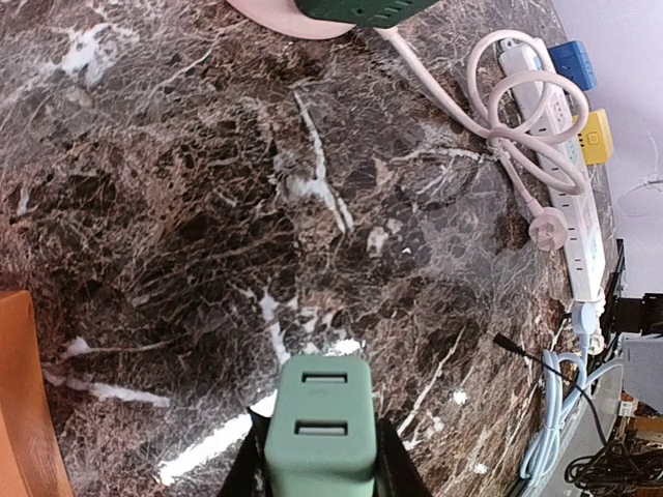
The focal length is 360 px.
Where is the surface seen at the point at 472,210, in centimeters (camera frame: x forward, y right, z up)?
(22.9, 10.3, 2.7)

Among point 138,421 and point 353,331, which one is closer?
point 138,421

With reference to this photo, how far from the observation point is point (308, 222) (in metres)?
0.16

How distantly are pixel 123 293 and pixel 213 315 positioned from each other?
0.04 m

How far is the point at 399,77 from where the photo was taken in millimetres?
193

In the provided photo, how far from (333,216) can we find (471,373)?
16.0 cm

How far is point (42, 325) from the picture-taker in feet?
0.32

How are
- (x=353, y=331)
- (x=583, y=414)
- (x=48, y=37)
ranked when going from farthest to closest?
1. (x=583, y=414)
2. (x=353, y=331)
3. (x=48, y=37)

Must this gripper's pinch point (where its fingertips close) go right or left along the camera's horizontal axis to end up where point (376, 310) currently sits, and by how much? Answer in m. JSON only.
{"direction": "right", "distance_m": 0.025}

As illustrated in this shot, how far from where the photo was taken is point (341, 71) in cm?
16.9

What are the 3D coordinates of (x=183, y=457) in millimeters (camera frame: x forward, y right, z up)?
(123, -58, -86)

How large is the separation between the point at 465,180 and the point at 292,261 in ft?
0.47

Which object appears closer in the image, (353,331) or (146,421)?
(146,421)

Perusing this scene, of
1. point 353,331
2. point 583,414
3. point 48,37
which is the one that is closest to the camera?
point 48,37

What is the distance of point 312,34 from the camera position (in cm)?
15.3

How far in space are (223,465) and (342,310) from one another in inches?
3.60

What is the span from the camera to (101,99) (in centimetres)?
10.8

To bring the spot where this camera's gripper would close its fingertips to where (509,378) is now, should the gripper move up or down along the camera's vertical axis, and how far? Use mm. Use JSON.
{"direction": "down", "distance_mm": 57}

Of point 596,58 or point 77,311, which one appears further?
point 596,58

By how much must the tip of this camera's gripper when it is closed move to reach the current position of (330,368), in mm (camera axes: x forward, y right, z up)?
(8, 0, 20)

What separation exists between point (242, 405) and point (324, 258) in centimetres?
7.5

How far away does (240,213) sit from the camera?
0.14m

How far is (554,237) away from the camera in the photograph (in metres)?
0.26

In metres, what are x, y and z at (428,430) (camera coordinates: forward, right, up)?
(0.206, 0.069, -0.118)

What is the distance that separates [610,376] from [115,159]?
2.884 ft

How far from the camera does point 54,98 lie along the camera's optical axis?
97 millimetres

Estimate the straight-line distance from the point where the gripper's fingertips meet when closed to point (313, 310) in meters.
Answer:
0.07
